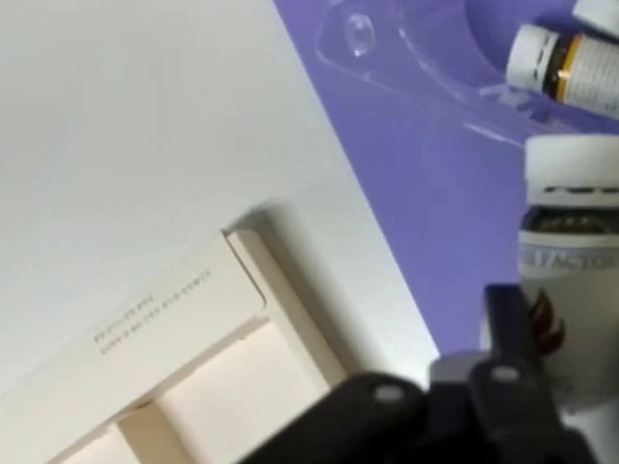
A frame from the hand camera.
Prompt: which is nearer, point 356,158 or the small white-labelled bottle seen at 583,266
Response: the small white-labelled bottle seen at 583,266

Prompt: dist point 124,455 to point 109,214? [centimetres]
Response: roughly 11.1 centimetres

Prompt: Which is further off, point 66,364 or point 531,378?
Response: point 66,364

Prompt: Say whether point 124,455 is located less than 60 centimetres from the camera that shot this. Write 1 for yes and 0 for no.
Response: 1

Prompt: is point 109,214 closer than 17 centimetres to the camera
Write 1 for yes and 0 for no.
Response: 0

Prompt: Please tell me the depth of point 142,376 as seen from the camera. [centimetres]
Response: roughly 34.3 centimetres

